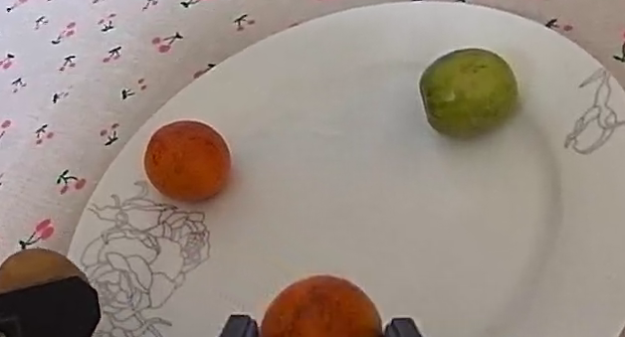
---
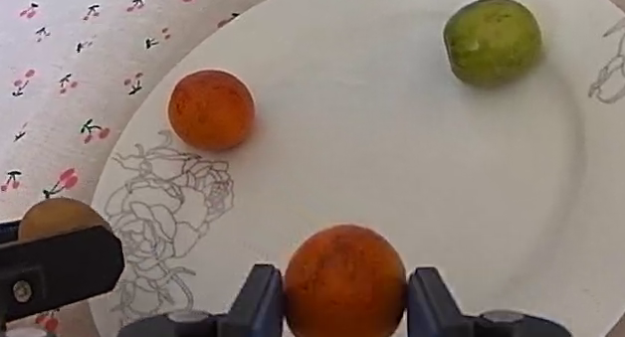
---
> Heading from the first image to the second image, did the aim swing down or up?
down
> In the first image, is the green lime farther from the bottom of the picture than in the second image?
no
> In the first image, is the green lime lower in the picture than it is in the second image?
yes
